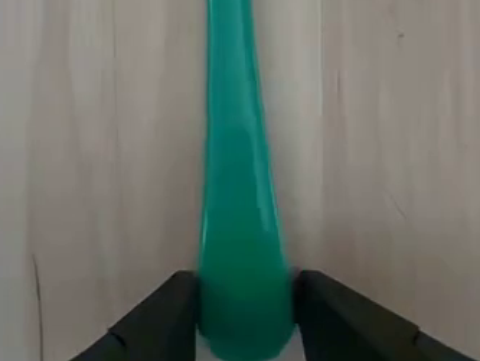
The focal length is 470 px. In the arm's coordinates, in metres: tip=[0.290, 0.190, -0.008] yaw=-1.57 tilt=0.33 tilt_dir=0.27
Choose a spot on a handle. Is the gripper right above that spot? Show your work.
Handle: at (244, 286)
Spot straight below the gripper: (255, 291)
Offset right in the picture: about -0.002 m
Offset up in the picture: about 0.003 m
Picture right, in the arm's axes = (cos(yaw), sin(yaw)) = (cos(-1.57), sin(-1.57)) = (0.001, -1.000)
Picture up, in the arm's axes = (-sin(yaw), cos(yaw)) = (1.000, 0.001)
Move = offset right * picture right + offset up * picture up = -0.002 * (0.001, -1.000) + 0.003 * (1.000, 0.001) = (0.003, 0.002) m
Goal = tip + move = (0.290, 0.190) + (0.003, 0.002) = (0.293, 0.192) m
Distance to move = sqrt(0.003^2 + 0.002^2) = 0.004 m
Lined up (within 0.02 m)? 0.004 < 0.02, so yes
